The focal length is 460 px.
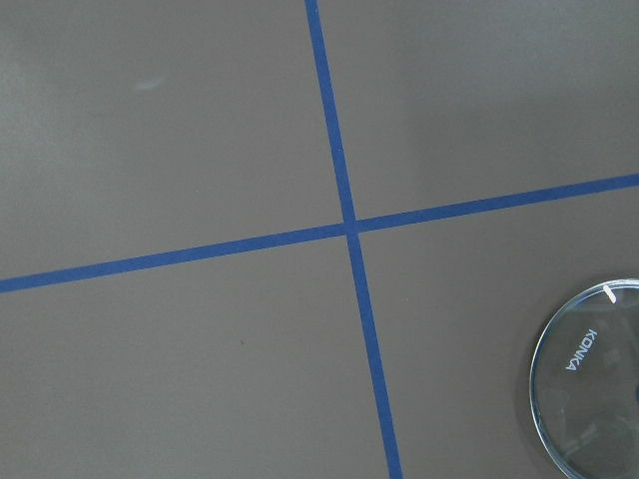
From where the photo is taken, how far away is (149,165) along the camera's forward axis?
37.4 centimetres

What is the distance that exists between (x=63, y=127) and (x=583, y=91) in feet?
1.419

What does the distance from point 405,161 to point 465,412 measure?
8.13 inches

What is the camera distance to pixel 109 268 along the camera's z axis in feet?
1.201

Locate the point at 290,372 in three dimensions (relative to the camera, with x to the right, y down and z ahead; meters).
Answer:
(-0.023, 0.103, 0.364)

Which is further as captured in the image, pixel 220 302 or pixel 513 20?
pixel 513 20

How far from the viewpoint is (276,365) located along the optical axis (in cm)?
36.4

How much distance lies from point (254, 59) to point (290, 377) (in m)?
0.261

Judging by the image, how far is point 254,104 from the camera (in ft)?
1.251

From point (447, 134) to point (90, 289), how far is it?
1.030ft

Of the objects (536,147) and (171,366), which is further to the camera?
(536,147)

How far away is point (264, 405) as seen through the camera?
0.361 meters

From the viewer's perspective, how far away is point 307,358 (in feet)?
1.197

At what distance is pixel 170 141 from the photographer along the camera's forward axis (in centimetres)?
37.6

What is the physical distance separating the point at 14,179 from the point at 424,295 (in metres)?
0.342

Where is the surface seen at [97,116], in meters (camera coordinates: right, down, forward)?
(-0.181, -0.102, 0.376)

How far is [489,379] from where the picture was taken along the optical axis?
0.368m

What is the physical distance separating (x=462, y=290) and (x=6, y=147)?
385 mm

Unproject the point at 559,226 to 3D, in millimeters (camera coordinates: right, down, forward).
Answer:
(197, -13, 380)

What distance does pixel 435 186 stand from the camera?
1.246ft
